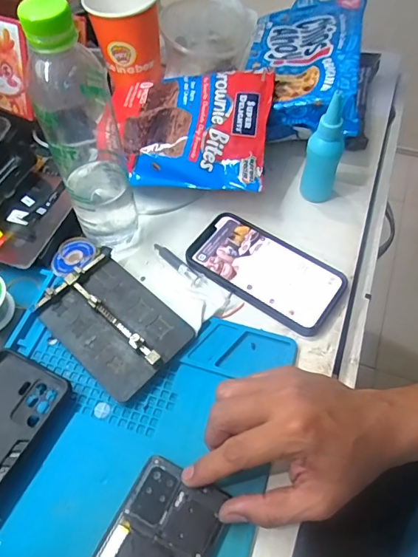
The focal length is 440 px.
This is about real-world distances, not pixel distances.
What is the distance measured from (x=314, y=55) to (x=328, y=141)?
6.10 inches

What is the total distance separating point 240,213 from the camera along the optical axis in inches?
18.68

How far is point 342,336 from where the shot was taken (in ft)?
1.346

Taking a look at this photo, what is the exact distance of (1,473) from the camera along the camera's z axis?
334 mm

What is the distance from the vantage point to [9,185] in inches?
18.27

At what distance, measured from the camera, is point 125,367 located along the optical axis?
37.6 cm

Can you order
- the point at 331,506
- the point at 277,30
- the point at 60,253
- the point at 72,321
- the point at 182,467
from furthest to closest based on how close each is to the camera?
the point at 277,30 > the point at 60,253 > the point at 72,321 > the point at 182,467 > the point at 331,506

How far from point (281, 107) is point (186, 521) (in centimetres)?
39.8

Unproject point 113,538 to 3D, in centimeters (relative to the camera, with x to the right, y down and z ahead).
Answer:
(-6.7, 18.4, 31.2)

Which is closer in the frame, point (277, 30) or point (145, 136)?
point (145, 136)

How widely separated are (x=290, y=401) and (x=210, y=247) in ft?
0.635

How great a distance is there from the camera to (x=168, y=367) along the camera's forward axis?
0.386 m

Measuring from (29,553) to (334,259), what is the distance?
359 mm

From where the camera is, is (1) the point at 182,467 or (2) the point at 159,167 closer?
(1) the point at 182,467

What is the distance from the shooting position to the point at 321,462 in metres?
0.294

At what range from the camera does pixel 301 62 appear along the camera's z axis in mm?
515

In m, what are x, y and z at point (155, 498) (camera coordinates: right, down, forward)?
(-0.039, 0.161, 0.324)

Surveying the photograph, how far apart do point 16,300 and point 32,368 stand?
0.298ft

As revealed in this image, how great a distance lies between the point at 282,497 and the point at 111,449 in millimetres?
138

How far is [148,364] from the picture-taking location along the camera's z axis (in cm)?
37.4

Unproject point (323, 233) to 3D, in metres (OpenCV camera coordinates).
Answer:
(0.121, -0.048, 0.468)

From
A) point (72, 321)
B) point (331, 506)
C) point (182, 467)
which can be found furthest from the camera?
point (72, 321)
